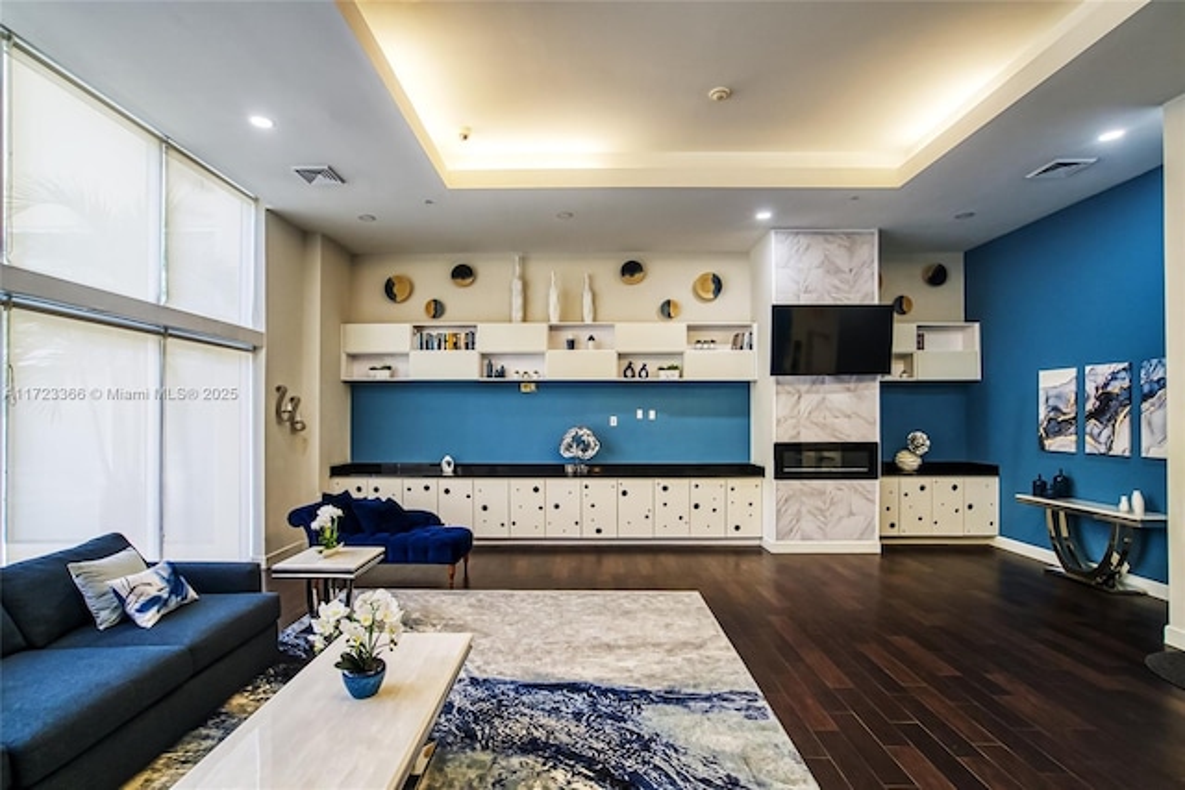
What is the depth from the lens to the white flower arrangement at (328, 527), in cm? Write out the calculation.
Edges: (328, 504), (324, 550)
Actual size across the view ≈ 31.7 cm
Size in the image = √((328 − 324)² + (550 − 504)²) = 46 px
Focal length ≈ 550 px
Distance from the camera = focal length × actual size / size in the image = 550 × 31.7 / 46 = 379.0 cm
